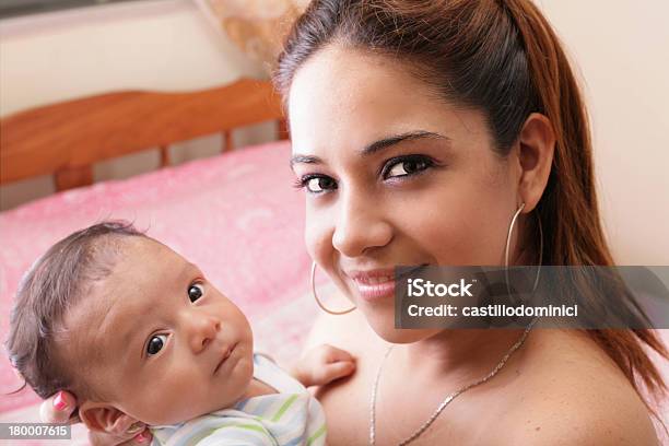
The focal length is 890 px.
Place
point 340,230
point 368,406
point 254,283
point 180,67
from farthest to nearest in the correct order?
point 180,67 > point 254,283 > point 368,406 > point 340,230

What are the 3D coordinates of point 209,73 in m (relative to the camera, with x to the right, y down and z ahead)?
(-0.29, -0.34, 2.02)

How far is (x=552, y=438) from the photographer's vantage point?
71 centimetres

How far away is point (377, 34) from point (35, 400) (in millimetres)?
697

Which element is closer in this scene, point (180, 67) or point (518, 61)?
point (518, 61)

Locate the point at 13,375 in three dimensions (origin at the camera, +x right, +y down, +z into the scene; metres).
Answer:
(-0.28, 0.13, 0.78)

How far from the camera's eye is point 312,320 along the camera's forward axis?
1501mm

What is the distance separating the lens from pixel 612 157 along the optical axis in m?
0.93

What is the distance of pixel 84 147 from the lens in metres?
1.80

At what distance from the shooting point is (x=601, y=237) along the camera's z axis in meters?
0.82

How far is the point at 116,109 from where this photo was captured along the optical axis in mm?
1828

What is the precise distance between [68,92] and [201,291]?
1141 mm

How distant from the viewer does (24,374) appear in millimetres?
703

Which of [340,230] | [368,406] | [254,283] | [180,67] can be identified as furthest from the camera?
[180,67]

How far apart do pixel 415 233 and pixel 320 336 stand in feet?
1.37

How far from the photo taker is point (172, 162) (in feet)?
6.62

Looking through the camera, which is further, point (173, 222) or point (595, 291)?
point (173, 222)

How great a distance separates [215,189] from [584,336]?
1.10m

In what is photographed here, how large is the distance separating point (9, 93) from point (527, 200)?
1264 mm

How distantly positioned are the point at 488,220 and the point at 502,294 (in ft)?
0.28

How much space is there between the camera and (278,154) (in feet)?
6.32

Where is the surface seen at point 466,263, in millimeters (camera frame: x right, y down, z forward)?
(108, 34, 724)
